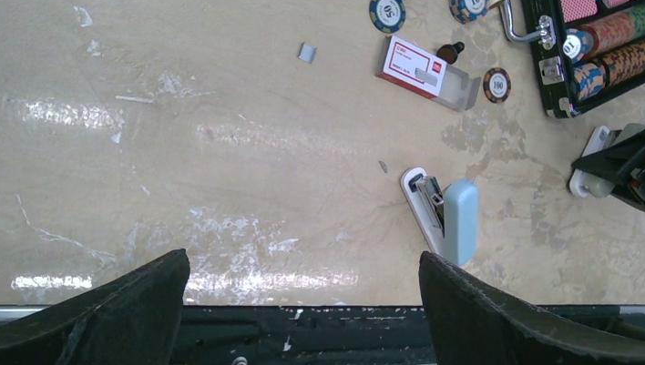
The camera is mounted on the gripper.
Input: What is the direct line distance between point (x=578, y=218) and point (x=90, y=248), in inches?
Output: 22.1 in.
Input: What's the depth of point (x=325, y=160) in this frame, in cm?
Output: 36.5 cm.
